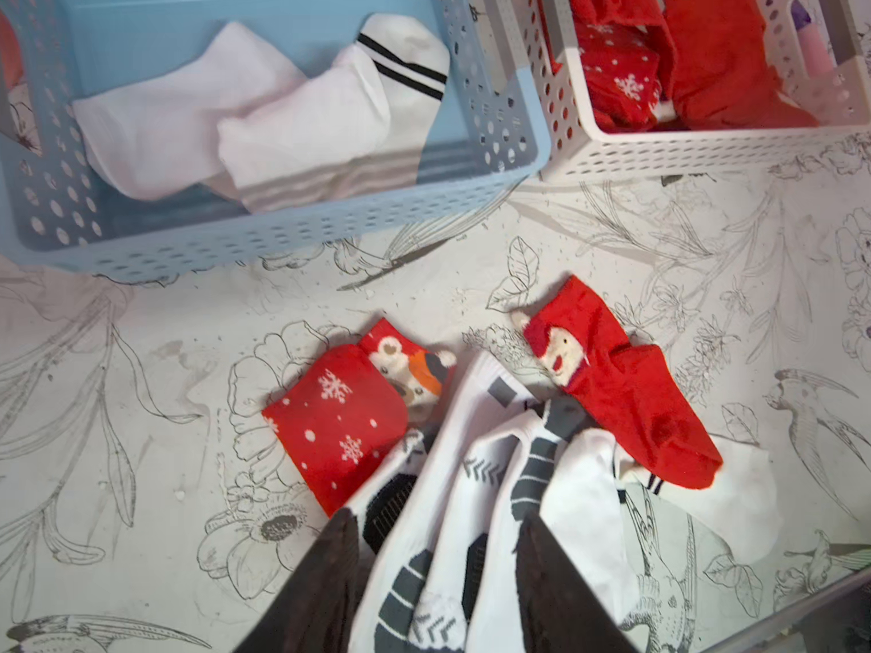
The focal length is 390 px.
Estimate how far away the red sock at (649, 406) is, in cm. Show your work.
True size: about 19.4 cm
Edges: (546, 306), (716, 471)
Size in pixels = sqrt((716 - 546)^2 + (471 - 306)^2) = 237 px
Depth = focal length * true size / size in pixels = 390 * 19.4 / 237 = 31.9 cm
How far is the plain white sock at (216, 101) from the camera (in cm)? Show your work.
True size: about 14.3 cm
Edges: (91, 165), (292, 63)
Size in pixels = sqrt((292 - 91)^2 + (165 - 63)^2) = 225 px
Depth = focal length * true size / size in pixels = 390 * 14.3 / 225 = 24.8 cm
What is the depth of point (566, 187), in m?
0.346
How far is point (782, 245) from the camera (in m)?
0.400
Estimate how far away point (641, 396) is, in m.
0.323
